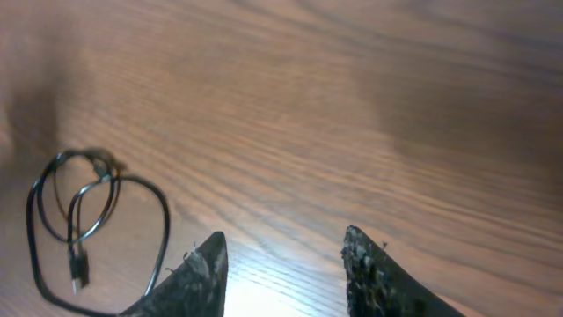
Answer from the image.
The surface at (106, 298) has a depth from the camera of 28.4 centimetres.
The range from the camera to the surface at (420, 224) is 22.1 centimetres.
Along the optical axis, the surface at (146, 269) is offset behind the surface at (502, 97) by 5.8 centimetres.
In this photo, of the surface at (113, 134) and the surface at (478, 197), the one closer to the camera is the surface at (478, 197).
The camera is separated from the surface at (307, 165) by 25.1 centimetres.
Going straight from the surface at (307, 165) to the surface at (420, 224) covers 10.0 centimetres.
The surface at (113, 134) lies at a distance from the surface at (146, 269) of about 14.8 centimetres.
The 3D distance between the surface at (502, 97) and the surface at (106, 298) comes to 40.0 centimetres.
